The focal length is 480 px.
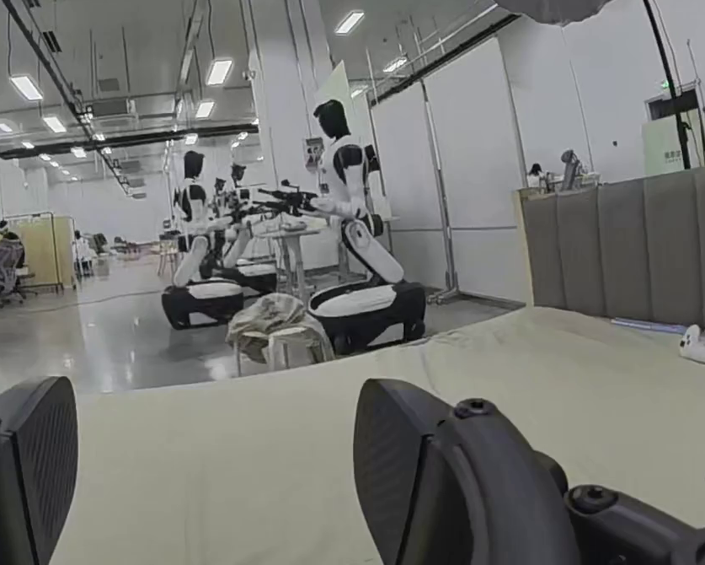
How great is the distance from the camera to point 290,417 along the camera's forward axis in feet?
3.16

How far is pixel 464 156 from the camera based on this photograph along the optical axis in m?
3.48

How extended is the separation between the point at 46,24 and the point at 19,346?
6369mm

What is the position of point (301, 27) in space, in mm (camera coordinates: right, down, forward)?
(-593, -3656, 6240)

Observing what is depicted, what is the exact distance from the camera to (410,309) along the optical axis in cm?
296.5

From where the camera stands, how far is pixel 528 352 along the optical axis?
114.0 cm

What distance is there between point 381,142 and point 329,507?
434.1 centimetres

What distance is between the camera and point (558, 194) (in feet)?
4.43

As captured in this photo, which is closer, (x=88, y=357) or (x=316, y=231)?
(x=88, y=357)

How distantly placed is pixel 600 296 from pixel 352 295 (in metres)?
1.82

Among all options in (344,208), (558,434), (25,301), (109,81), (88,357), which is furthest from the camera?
(109,81)

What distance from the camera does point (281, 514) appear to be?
615mm

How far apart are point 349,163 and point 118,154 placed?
21.779 feet

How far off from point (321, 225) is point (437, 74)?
158.2cm

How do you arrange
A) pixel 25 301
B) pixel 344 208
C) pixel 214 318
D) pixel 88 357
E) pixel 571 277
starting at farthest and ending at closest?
1. pixel 25 301
2. pixel 214 318
3. pixel 88 357
4. pixel 344 208
5. pixel 571 277

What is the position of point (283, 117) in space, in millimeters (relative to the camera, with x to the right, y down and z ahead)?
(-911, -2274, 6321)

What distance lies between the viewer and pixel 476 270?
366.0 cm

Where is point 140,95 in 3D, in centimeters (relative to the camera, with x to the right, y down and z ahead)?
(-396.4, -351.7, 794.0)

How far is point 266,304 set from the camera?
5.998ft

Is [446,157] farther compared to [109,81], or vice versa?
[109,81]

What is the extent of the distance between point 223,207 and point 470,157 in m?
2.26

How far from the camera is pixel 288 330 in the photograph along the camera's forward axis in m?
1.81

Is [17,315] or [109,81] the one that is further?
[109,81]
